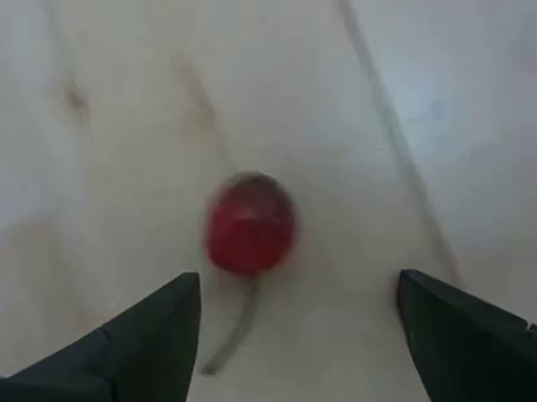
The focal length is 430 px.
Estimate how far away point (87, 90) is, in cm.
11.8
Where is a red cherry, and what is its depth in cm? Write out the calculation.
Position in the image: (251, 229)
Endpoints: (207, 224), (294, 224)
Size in the image = 294 - 207 = 87 px
Real size ≈ 2.0 cm
Distance from the camera = focal length × real size / size in the image = 430 × 2.0 / 87 = 9.9 cm
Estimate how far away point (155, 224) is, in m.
0.117
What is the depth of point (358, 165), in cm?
11.3
